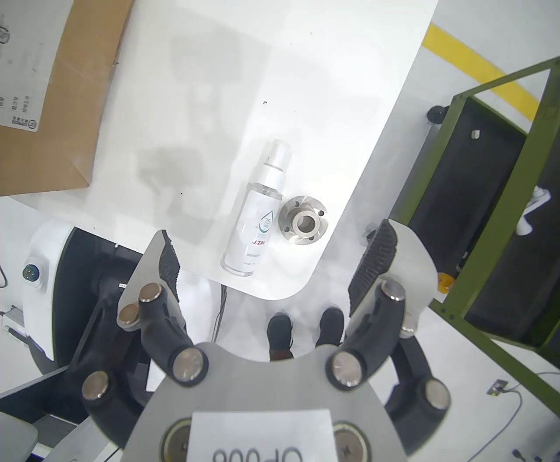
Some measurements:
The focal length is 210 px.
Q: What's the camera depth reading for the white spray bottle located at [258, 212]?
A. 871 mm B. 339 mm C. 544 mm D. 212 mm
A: D
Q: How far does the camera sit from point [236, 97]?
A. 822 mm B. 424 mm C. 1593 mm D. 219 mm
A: D
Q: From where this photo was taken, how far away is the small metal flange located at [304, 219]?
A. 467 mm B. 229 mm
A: B
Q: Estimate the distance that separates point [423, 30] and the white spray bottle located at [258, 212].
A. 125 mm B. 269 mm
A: B
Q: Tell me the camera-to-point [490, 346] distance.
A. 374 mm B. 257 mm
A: A
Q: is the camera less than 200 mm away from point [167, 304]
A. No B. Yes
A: B
